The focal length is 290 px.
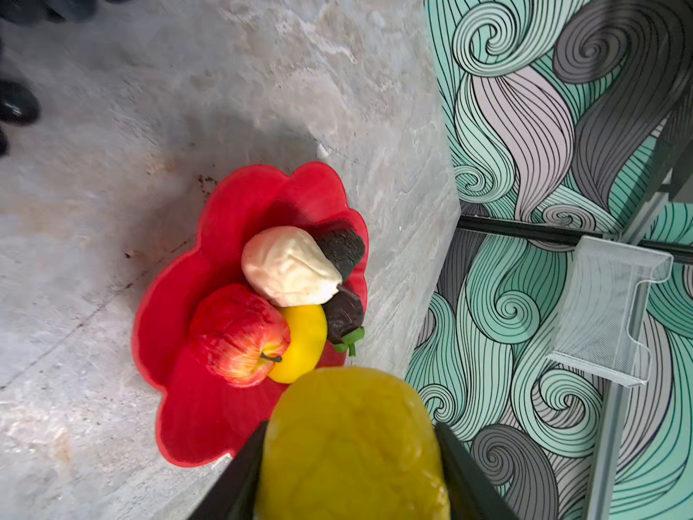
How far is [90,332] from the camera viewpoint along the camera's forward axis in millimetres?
187

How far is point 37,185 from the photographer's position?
159 mm

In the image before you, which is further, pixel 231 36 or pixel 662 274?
pixel 662 274

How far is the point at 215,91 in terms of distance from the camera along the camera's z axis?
0.226 meters

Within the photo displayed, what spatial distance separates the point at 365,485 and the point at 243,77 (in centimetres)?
27.3

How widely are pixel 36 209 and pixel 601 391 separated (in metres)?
0.894

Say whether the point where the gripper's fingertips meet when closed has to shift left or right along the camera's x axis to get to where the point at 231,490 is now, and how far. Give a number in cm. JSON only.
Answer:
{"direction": "left", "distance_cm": 2.7}

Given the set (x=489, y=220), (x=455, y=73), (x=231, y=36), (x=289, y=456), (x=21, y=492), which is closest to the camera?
(x=289, y=456)

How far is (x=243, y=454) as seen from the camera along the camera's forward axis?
75 mm

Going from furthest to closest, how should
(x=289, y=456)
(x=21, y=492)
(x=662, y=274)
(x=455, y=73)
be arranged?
(x=662, y=274) > (x=455, y=73) > (x=21, y=492) > (x=289, y=456)

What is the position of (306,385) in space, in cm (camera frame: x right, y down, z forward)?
(-1.1, 3.1, 7.7)

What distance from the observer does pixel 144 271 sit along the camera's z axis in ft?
0.677

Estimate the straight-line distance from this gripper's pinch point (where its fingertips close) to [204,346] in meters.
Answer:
0.147

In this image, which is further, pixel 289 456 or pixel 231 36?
pixel 231 36

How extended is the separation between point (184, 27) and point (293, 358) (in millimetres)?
246

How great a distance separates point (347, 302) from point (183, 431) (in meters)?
0.176

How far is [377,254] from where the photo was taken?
0.474 m

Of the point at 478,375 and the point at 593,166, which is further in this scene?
the point at 478,375

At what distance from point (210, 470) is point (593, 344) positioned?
28.03 inches

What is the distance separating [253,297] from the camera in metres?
0.227

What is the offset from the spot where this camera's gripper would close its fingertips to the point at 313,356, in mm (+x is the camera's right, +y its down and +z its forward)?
(-32, 33, 179)

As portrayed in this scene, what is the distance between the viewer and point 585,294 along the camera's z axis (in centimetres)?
62.9

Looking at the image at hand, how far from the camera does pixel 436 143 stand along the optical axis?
1.951 feet

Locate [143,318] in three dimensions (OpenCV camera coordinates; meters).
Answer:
(-0.114, 0.031, 0.163)

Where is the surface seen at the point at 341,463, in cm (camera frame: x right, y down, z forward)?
(-0.1, 4.3, 6.5)

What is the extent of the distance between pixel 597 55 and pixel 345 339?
1.728 feet

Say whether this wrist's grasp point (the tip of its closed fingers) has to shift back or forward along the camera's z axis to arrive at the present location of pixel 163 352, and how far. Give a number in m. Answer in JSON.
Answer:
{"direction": "forward", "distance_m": 0.094}
